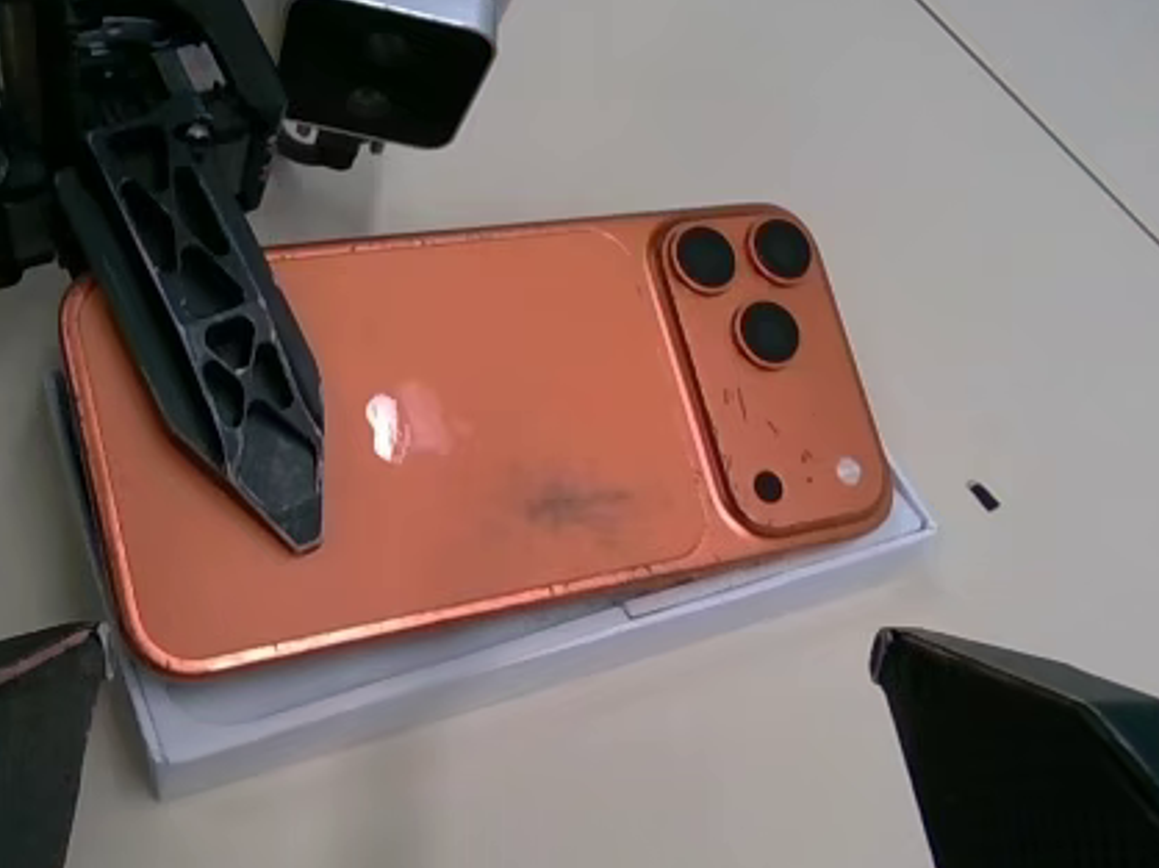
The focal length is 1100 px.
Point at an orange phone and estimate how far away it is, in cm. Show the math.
Location: (591, 406)
Edges: (439, 234), (515, 606)
Size in the image = √((515 - 439)² + (606 - 234)²) = 380 px
Actual size ≈ 8.0 cm
Depth = focal length · actual size / size in the image = 1100 · 8.0 / 380 = 23.2 cm
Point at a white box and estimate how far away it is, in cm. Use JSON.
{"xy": [228, 727], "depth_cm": 20.9}
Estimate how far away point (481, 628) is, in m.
0.221
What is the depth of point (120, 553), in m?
0.191
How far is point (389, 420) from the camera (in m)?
0.215
